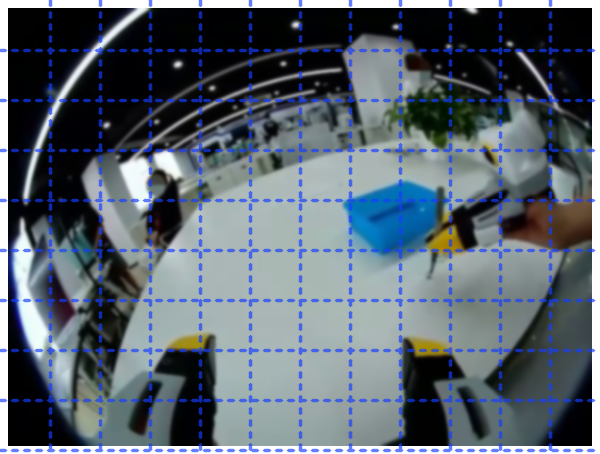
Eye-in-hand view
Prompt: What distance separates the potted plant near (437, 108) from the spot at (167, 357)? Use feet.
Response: The distance of the potted plant near (437, 108) from the spot at (167, 357) is about 2.6 ft.

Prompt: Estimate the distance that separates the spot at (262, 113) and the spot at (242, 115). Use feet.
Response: The real-world distance between the spot at (262, 113) and the spot at (242, 115) is approximately 1.9 ft.

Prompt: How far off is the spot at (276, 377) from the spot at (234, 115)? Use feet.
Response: The distance from the spot at (234, 115) to the spot at (276, 377) is 19.6 ft.

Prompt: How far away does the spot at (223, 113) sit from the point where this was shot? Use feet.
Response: Measured from the camera, the spot at (223, 113) is 13.6 ft away.

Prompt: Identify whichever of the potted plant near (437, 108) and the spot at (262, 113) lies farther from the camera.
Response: Of the potted plant near (437, 108) and the spot at (262, 113), the camera is farther from the spot at (262, 113).

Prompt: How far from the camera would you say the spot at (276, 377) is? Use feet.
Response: The estimated depth of the spot at (276, 377) from the camera is 0.6 ft.

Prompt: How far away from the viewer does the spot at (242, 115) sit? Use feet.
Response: The spot at (242, 115) sits 14.0 ft from the camera.

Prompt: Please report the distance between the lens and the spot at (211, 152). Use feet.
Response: In camera coordinates, the spot at (211, 152) has a depth of 14.4 ft.

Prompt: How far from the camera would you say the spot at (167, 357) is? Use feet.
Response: The camera is separated from the spot at (167, 357) by 0.2 ft.

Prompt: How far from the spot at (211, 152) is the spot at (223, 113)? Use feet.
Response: The straight-line distance between the spot at (223, 113) and the spot at (211, 152) is 4.1 ft.

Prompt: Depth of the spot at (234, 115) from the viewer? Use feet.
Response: The distance from the camera to the spot at (234, 115) comes out to 13.9 ft.

